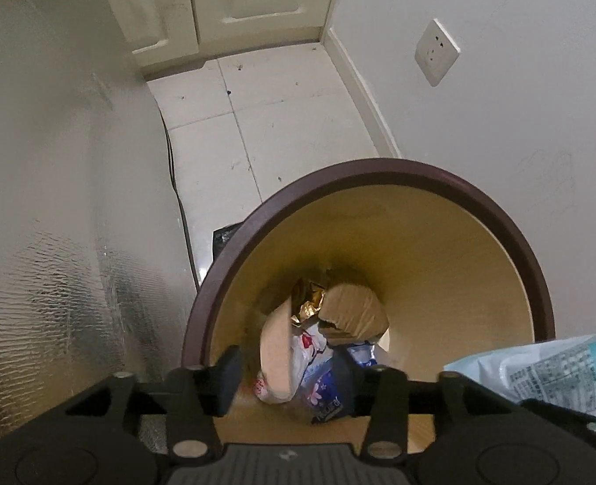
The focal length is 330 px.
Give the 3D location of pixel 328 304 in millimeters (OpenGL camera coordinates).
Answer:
(32, -66, -345)

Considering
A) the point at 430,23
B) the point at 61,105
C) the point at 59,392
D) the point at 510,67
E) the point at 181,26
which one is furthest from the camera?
the point at 181,26

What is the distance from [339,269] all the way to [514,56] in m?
0.389

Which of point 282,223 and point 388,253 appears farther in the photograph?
point 388,253

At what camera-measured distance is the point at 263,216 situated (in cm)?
16.4

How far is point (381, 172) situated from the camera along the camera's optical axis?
18.0 cm

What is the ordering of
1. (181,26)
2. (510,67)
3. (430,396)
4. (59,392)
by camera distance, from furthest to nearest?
(181,26) > (510,67) > (59,392) > (430,396)

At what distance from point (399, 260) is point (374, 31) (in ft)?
1.925

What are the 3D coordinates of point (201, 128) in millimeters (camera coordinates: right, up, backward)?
(-233, 282, -744)

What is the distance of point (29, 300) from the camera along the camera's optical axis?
14.8cm

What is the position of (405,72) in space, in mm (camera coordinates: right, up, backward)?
(218, 351, -580)

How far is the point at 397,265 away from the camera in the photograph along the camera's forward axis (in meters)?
0.319

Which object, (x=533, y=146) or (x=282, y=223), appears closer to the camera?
(x=282, y=223)

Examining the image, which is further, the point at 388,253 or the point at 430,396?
the point at 388,253

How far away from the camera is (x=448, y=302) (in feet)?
0.938

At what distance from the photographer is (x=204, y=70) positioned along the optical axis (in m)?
0.785

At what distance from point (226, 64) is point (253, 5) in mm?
198

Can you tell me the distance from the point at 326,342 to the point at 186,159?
555mm

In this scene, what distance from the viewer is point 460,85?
0.452 meters

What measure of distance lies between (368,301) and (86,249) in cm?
28.9

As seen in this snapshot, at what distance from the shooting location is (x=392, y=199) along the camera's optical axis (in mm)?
213

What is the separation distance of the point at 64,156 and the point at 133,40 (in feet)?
1.872

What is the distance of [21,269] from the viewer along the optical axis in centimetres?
14.8
